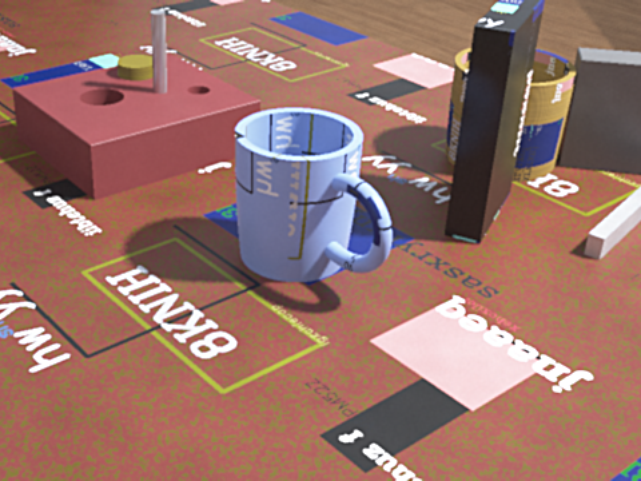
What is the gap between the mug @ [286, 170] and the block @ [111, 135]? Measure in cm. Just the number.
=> 9.3
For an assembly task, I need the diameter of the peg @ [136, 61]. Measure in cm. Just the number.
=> 2.9
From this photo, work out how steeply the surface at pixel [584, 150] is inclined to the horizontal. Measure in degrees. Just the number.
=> 90
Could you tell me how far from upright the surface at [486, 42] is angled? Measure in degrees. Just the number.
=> 0
